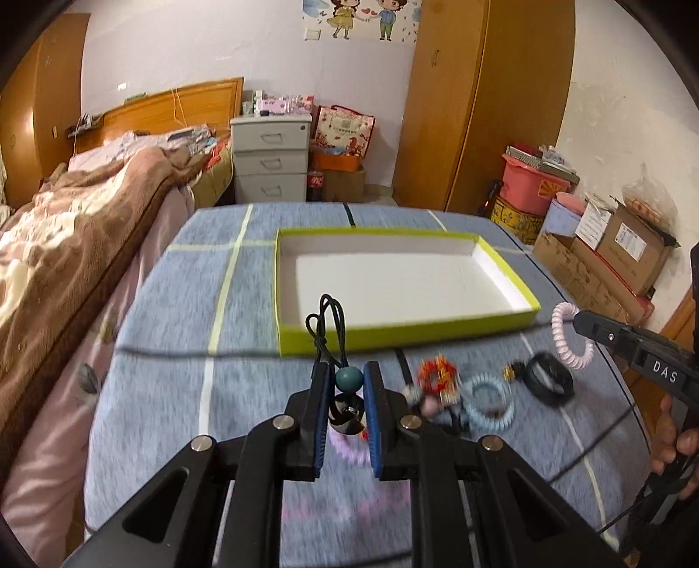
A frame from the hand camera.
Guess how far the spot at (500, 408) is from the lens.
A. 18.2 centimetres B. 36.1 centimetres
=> A. 18.2 centimetres
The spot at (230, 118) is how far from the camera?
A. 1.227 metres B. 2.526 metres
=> A. 1.227 metres
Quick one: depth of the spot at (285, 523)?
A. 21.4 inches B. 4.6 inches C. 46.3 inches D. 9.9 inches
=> B. 4.6 inches
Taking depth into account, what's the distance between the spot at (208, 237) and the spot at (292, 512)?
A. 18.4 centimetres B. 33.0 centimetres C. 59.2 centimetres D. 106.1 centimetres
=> B. 33.0 centimetres
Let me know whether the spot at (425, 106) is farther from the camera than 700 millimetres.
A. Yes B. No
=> A. Yes
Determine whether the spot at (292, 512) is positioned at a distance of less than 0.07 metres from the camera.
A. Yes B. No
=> B. No
